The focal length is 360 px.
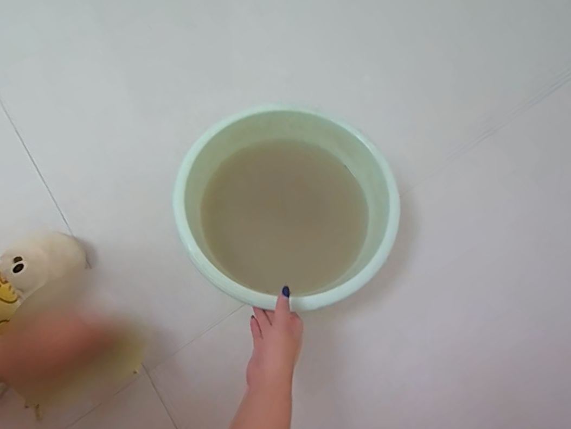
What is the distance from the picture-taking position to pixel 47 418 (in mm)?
517

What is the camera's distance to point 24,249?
551 millimetres

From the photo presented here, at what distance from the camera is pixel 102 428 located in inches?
20.53

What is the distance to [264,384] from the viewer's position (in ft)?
1.269

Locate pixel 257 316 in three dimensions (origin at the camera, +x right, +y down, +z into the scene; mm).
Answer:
(-39, 141, 507)

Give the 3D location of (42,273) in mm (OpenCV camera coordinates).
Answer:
(-355, 86, 532)

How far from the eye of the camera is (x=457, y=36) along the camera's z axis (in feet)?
4.747

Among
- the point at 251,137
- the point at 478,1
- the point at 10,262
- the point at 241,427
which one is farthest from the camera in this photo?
the point at 478,1

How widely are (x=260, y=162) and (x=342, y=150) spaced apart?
0.489 ft

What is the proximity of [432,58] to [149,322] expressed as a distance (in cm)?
151.8

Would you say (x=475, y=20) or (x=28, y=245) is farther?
(x=475, y=20)

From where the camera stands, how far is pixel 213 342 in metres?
0.573

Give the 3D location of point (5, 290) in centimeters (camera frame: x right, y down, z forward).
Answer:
(-36.0, 9.7, 46.9)

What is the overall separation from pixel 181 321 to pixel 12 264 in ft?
0.833

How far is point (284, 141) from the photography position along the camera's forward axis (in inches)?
25.74

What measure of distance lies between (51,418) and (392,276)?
21.75 inches

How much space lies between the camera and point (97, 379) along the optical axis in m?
0.545

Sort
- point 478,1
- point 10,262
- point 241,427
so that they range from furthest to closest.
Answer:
point 478,1, point 10,262, point 241,427

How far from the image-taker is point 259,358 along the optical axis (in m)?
0.424

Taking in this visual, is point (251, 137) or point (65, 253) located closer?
point (65, 253)

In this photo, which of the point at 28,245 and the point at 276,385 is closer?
the point at 276,385

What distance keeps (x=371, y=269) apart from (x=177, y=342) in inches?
12.69

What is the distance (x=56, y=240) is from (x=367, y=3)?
1.657 m
